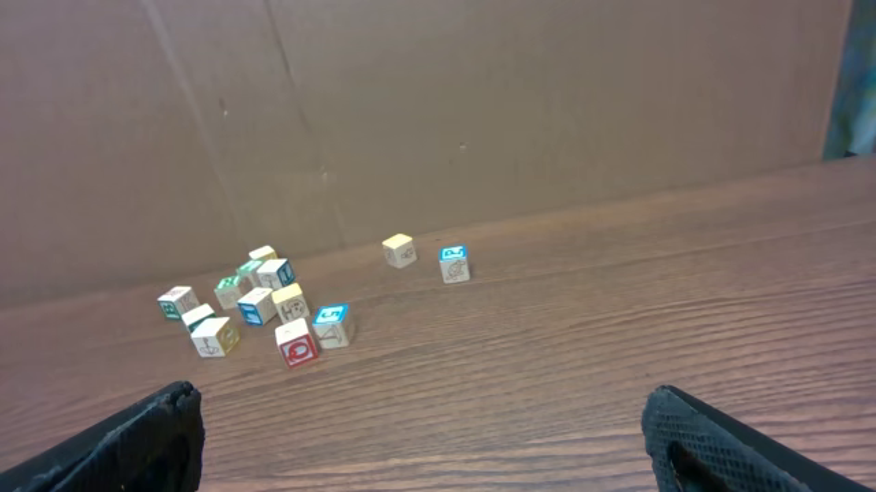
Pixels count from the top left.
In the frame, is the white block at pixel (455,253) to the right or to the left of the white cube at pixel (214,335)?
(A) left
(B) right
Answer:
B
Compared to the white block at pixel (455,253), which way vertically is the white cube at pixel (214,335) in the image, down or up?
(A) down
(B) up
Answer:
A
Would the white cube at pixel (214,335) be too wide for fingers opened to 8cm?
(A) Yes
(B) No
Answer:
B
